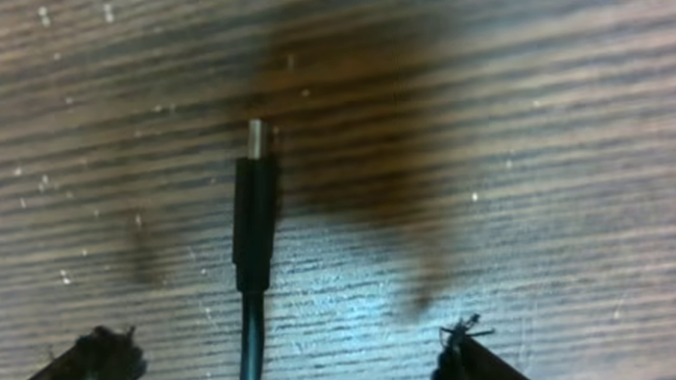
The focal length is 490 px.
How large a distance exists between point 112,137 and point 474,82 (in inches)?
2.87

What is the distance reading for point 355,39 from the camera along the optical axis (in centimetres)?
9.1

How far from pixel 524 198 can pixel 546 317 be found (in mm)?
30

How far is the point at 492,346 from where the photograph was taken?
117mm

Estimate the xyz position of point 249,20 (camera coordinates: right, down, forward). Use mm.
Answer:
(-17, -32, 90)

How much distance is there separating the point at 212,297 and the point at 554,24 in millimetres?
90

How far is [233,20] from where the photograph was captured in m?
0.09

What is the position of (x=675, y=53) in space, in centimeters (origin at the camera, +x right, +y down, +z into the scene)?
(6.1, -2.5, 9.3)

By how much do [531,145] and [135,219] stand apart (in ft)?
0.28

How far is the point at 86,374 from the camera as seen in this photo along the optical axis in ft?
0.23

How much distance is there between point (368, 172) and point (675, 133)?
5.8 cm

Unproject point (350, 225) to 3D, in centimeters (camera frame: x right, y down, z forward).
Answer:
(0.2, 0.7, 10.5)

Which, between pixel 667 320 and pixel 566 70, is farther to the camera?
pixel 667 320

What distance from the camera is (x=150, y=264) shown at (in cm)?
10.8

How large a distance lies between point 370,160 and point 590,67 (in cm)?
4.4

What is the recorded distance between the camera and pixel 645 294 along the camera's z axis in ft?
0.37

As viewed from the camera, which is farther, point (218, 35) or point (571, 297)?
point (571, 297)

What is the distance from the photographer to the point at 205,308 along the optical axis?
4.43 inches

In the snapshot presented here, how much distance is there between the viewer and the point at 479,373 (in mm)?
81

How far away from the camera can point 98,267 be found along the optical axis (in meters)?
0.11
